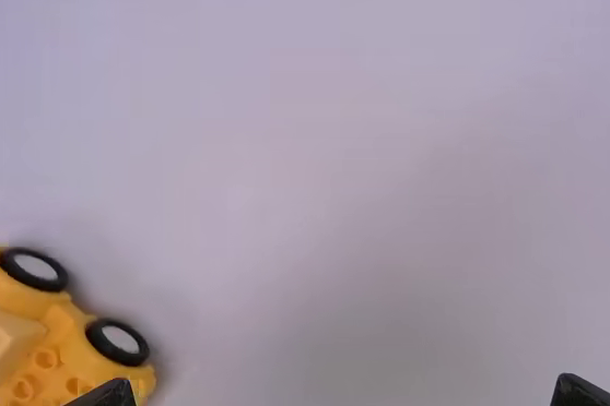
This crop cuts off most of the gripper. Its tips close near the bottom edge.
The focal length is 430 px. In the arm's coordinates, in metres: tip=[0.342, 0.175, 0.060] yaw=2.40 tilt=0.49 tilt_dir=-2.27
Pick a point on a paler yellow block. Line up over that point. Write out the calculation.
Paler yellow block: pixel (7, 350)
Where the gripper would land: (349, 331)
Error right in the image ≈ -0.127 m
Error up in the image ≈ -0.001 m
Image right, in the arm's axes = (cos(yaw), sin(yaw)) = (cos(2.40), sin(2.40)) = (-0.737, 0.675)
Image up, in the arm's axes = (-sin(yaw), cos(yaw)) = (-0.675, -0.737)
Move = error right · image right + error up · image up = -0.127 · (-0.737, 0.675) + (-0.001) · (-0.675, -0.737) = (0.094, -0.085) m
Goal = tip + move = (0.342, 0.175) + (0.094, -0.085) = (0.436, 0.090) m
Length of the move = √(0.094² + (-0.085)²) = 0.127 m
Lined up before moving (within 0.02 m)? 0.127 ≥ 0.02, so no
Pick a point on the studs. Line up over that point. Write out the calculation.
Studs: pixel (46, 357)
Where the gripper would land: (349, 331)
Error right in the image ≈ -0.123 m
Error up in the image ≈ -0.007 m
Image right, in the arm's axes = (cos(yaw), sin(yaw)) = (cos(2.40), sin(2.40)) = (-0.737, 0.675)
Image up, in the arm's axes = (-sin(yaw), cos(yaw)) = (-0.675, -0.737)
Move = error right · image right + error up · image up = -0.123 · (-0.737, 0.675) + (-0.007) · (-0.675, -0.737) = (0.095, -0.078) m
Goal = tip + move = (0.342, 0.175) + (0.095, -0.078) = (0.437, 0.097) m
Length of the move = √(0.095² + (-0.078)²) = 0.123 m
Lined up before moving (within 0.02 m)? 0.123 ≥ 0.02, so no
